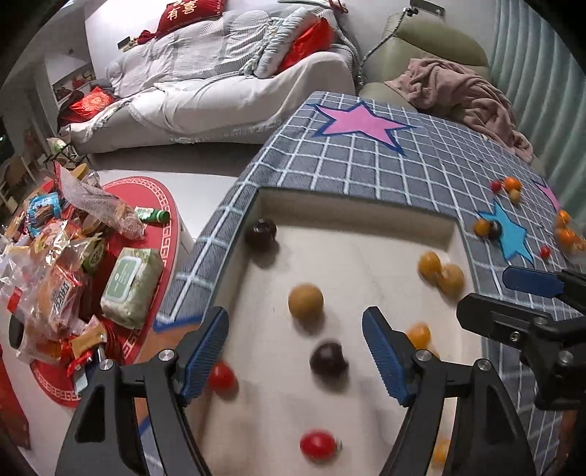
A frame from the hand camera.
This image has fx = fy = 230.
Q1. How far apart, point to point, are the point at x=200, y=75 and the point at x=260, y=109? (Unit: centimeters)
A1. 86.3cm.

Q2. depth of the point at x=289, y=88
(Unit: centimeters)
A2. 74.4cm.

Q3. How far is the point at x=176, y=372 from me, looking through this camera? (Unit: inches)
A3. 2.6in.

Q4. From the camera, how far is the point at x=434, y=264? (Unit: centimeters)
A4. 17.6cm.

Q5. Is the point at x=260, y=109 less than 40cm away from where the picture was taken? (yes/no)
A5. No.

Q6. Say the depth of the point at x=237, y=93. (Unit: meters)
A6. 0.828m.

